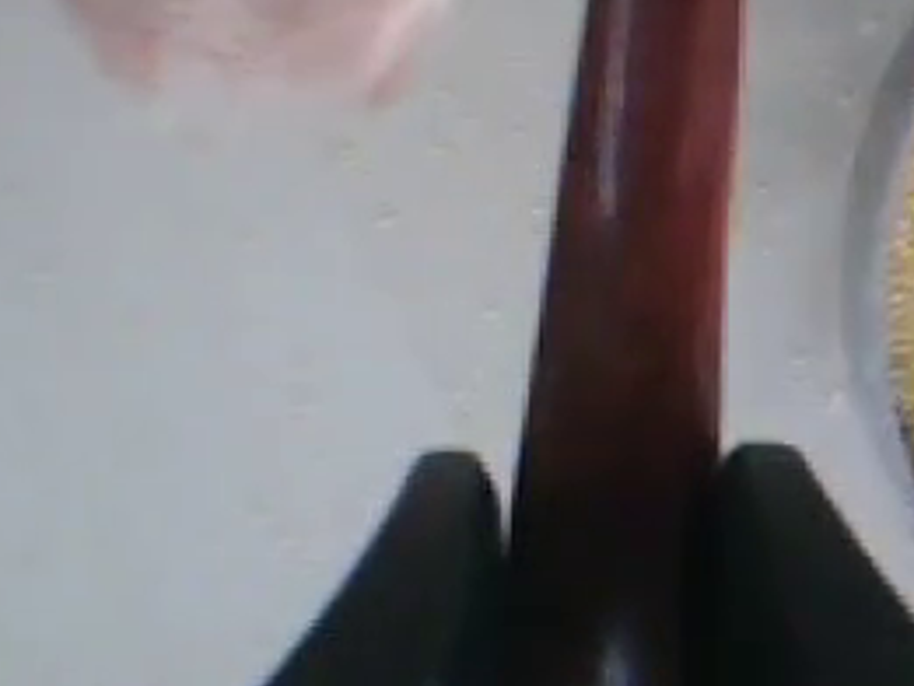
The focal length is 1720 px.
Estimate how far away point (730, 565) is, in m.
0.100
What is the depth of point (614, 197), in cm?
11.3
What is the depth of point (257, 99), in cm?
17.3
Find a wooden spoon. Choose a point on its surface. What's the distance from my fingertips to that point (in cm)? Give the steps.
Where the fingertips would meet: at (601, 577), depth: about 12.0 cm
Wooden spoon: at (628, 376), depth: about 11.2 cm
Forward = object depth - fingertip depth = 11.2 - 12.0 = -0.8 cm
Right of the fingertips: about 0.2 cm
Down from the fingertips: about -1.5 cm
Distance = sqrt(forward^2 + right^2 + down^2) = sqrt((-0.8)^2 + 0.2^2 + (-1.5)^2) = 1.7 cm
